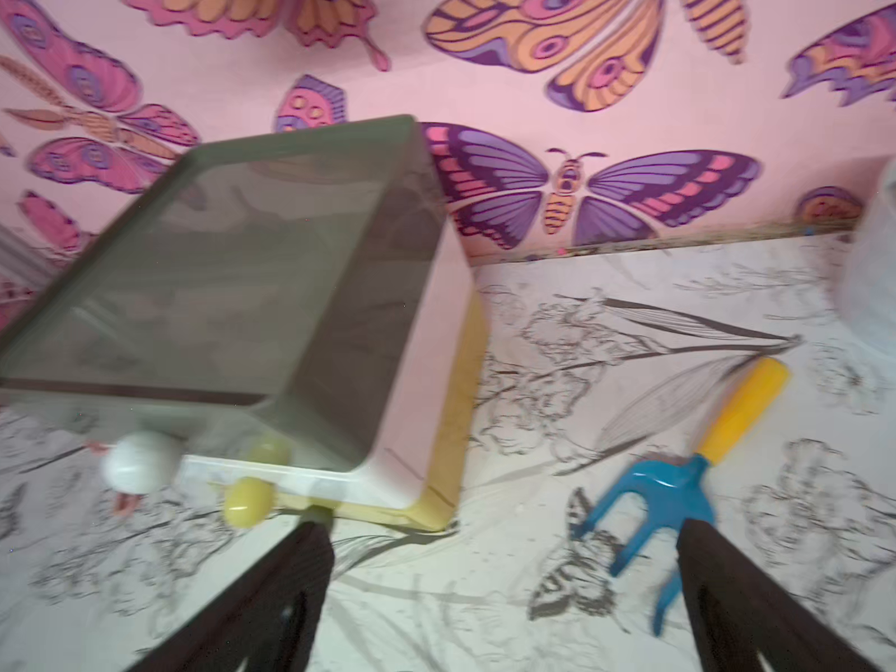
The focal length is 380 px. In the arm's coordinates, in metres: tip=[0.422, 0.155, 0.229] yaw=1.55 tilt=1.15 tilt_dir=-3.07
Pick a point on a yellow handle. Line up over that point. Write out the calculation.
Yellow handle: pixel (759, 388)
Where the gripper would land: (566, 615)
Gap right in the picture ≈ 0.166 m
Gap up in the picture ≈ 0.135 m
Picture right, in the arm's axes = (cos(yaw), sin(yaw)) = (cos(1.55), sin(1.55)) = (0.021, 1.000)
Picture up, in the arm's axes = (-sin(yaw), cos(yaw)) = (-1.000, 0.021)
Move = gap right · picture right + gap up · picture up = 0.166 · (0.021, 1.000) + 0.135 · (-1.000, 0.021) = (-0.132, 0.169) m
Target = tip + move = (0.422, 0.155) + (-0.132, 0.169) = (0.290, 0.324) m
Distance to move = √((-0.132)² + 0.169²) = 0.214 m
Lined up before moving (within 0.02 m)? 0.214 ≥ 0.02, so no
